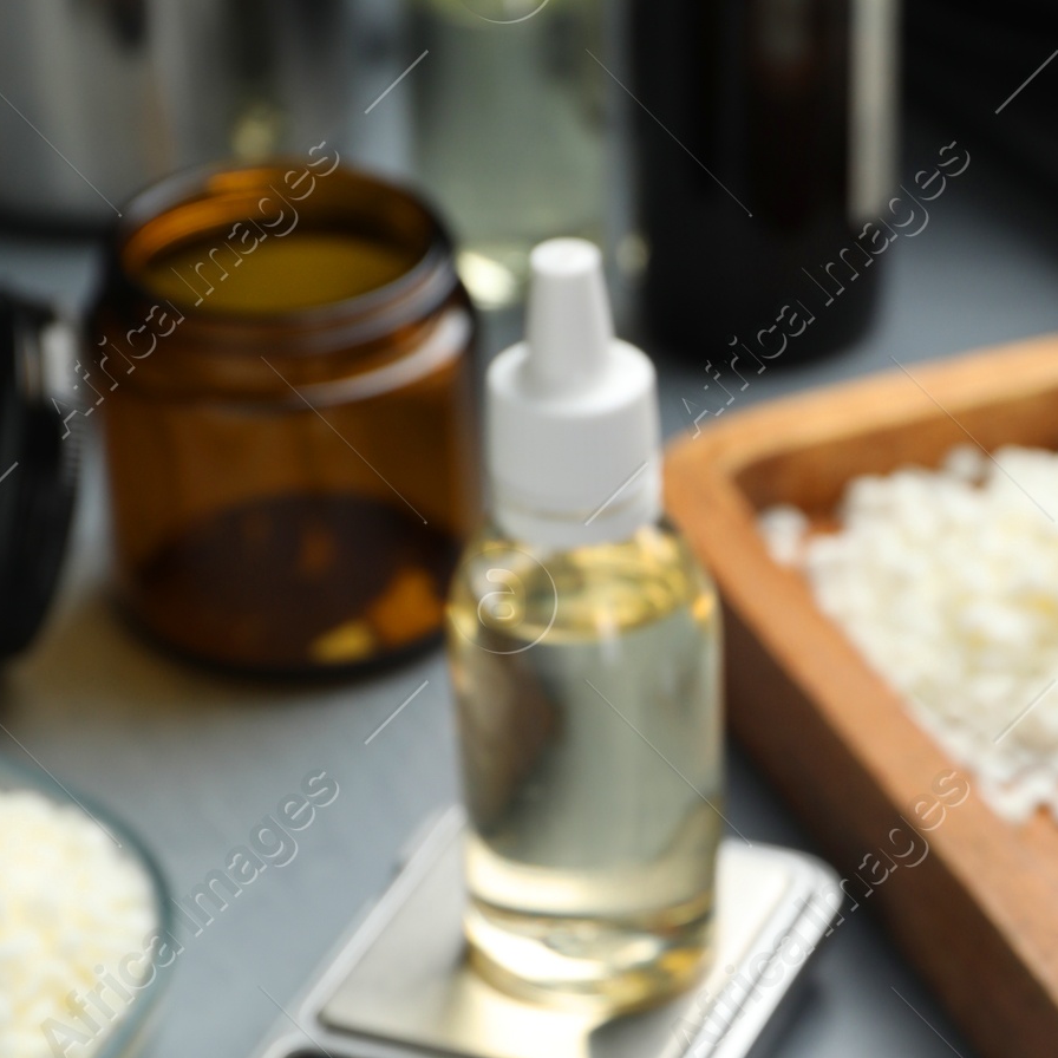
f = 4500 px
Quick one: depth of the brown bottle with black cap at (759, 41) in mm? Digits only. 698
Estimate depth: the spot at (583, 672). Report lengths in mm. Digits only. 576
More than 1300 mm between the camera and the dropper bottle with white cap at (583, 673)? No.
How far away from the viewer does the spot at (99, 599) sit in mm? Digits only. 692
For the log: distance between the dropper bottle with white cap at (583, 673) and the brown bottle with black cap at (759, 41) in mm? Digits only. 162
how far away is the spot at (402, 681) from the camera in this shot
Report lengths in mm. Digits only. 678
